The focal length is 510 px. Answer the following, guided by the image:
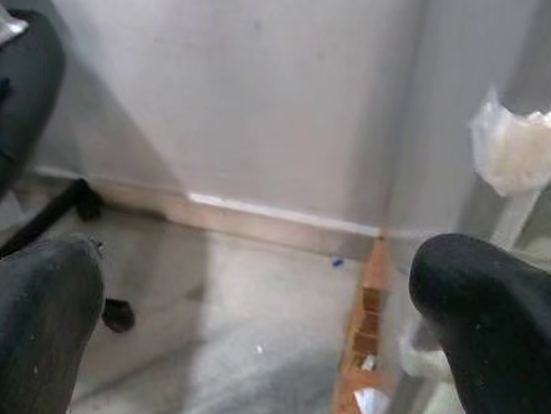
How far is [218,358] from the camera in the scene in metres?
0.85

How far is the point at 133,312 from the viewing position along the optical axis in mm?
901

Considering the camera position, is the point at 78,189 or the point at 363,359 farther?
the point at 78,189

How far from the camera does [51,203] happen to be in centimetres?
97.2

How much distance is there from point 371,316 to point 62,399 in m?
0.72

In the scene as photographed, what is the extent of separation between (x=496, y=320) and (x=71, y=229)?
1.07m

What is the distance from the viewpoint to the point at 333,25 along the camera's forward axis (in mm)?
685

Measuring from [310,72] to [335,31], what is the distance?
2.82 inches

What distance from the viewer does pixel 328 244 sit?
3.158 feet

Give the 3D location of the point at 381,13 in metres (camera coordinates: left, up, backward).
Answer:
(-0.131, 0.244, -0.658)

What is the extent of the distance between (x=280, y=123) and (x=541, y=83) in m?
0.62

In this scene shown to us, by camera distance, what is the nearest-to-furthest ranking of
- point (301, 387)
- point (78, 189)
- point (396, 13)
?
point (396, 13) → point (301, 387) → point (78, 189)

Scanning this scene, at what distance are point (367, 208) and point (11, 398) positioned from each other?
85.1 cm

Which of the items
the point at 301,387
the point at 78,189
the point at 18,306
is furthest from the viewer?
the point at 78,189

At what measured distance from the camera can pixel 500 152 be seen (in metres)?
0.23

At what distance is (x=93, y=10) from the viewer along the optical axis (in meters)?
0.75

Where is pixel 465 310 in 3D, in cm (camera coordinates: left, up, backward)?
(-3.1, -1.7, -8.6)

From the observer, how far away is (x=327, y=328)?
2.890ft

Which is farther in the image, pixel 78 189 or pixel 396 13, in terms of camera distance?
pixel 78 189

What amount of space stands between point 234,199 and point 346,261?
24.3cm

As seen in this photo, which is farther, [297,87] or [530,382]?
[297,87]

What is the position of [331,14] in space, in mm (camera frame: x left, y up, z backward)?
(-71, 251, -677)

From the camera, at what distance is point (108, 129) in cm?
91.4
